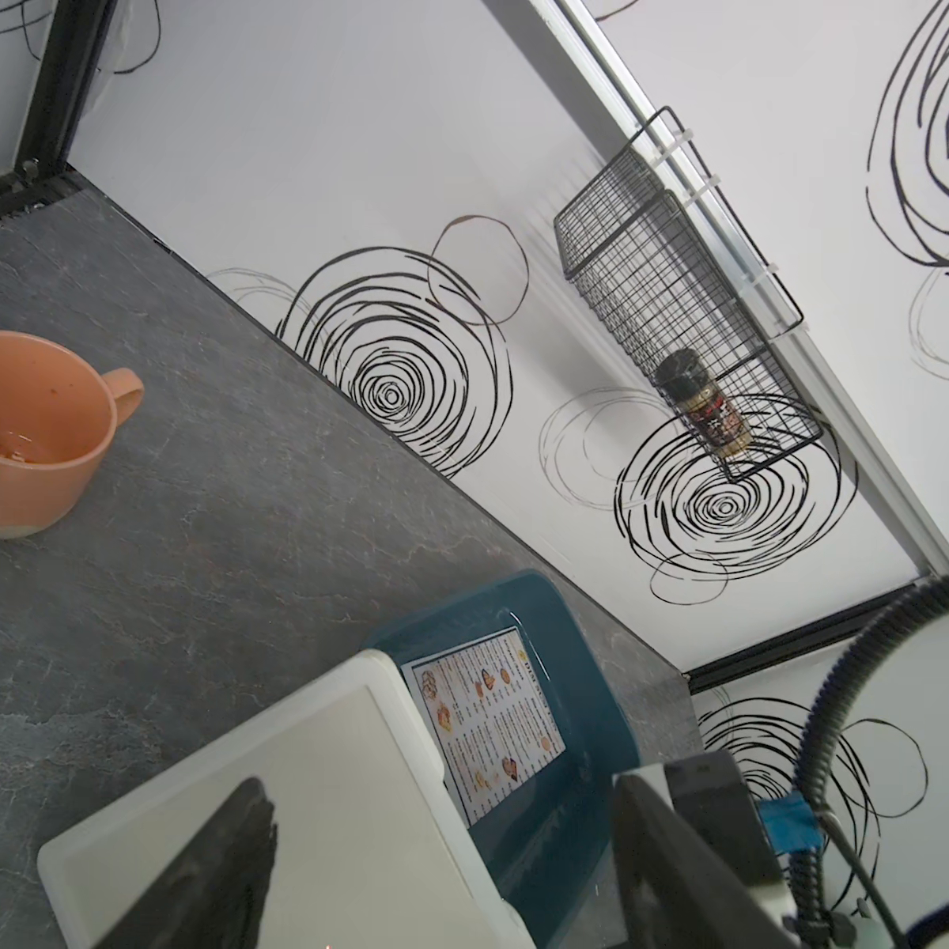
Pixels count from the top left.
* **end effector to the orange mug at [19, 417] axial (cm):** 26.9
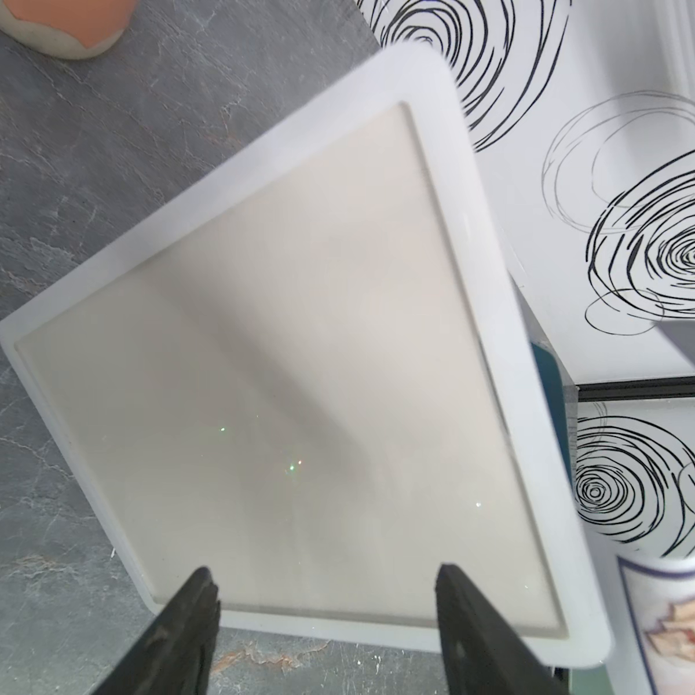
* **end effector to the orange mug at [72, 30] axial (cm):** 18.6
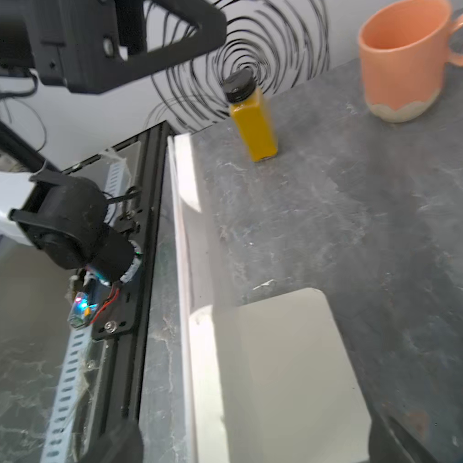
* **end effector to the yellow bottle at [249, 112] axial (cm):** 36.3
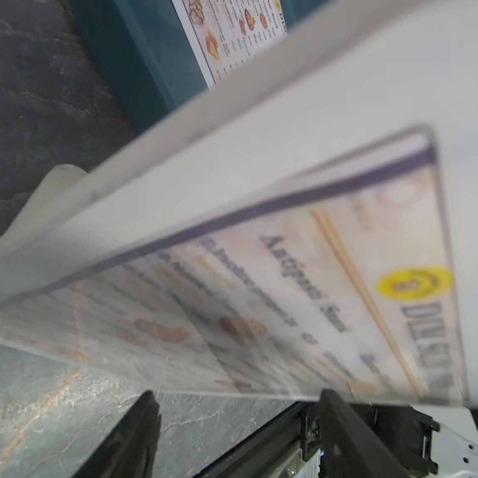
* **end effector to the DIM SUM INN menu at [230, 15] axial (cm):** 30.7
